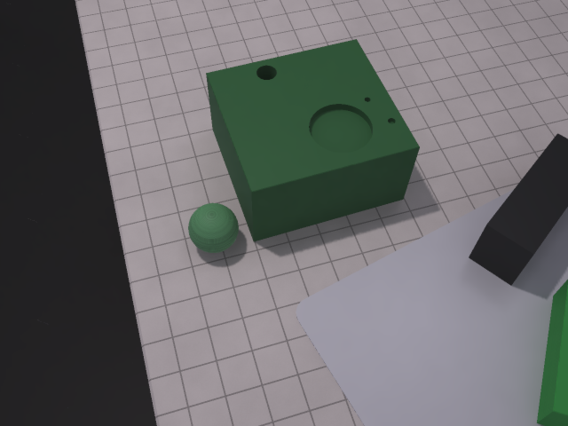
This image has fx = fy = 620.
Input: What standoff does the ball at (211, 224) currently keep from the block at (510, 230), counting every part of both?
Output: 18.7 centimetres
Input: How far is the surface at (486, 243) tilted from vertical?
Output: 0°
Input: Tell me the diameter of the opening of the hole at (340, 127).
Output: 5.0 centimetres
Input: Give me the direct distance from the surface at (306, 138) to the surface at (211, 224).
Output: 9.8 centimetres
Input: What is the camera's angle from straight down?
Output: 33°
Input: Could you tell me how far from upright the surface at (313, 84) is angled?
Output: 90°
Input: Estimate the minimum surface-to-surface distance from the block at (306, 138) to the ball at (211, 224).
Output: 1.0 centimetres
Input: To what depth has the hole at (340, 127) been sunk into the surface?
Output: 0.7 centimetres
